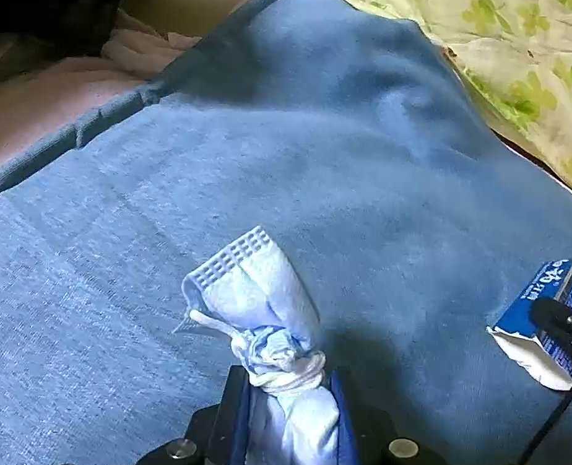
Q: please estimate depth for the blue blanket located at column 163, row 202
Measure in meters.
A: 0.208 meters.
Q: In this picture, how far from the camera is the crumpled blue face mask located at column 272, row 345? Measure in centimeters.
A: 10.4 centimeters.
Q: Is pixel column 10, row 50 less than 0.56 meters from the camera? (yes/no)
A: Yes.
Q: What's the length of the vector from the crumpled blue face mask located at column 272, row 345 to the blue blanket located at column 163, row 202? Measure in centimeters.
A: 13.2 centimeters.
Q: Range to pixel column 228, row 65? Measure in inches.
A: 13.4 inches.
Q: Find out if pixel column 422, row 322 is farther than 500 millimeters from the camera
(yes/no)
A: No.
